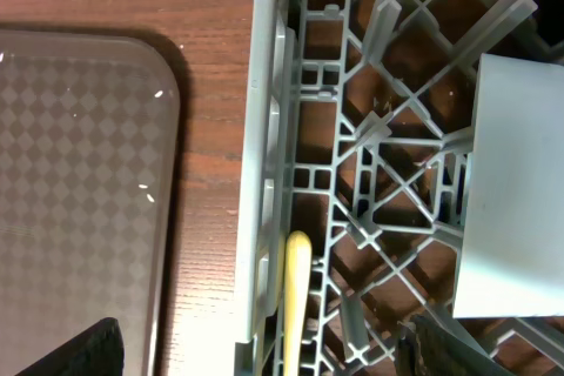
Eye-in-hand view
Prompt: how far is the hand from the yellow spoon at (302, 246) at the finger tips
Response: 5.8 in.

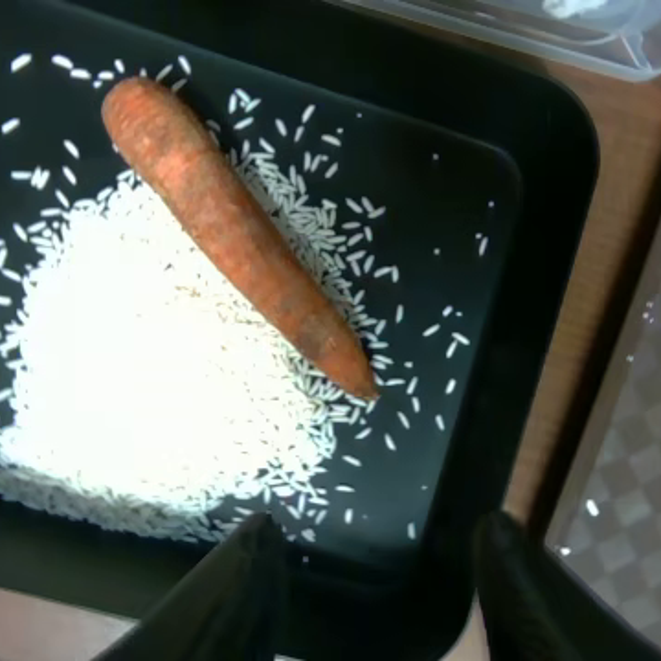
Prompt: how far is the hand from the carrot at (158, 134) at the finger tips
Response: 5.3 in.

